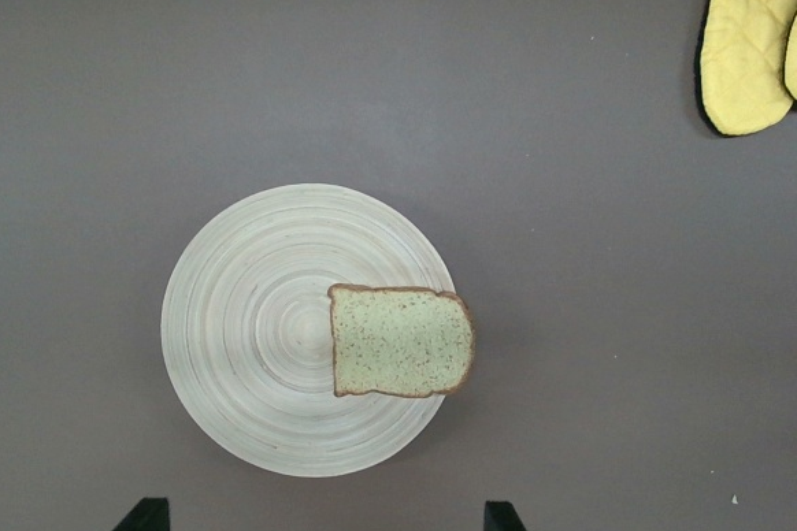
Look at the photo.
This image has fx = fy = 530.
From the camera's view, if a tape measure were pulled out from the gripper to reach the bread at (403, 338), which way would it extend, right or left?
right

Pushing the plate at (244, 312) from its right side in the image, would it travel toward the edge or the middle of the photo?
the edge

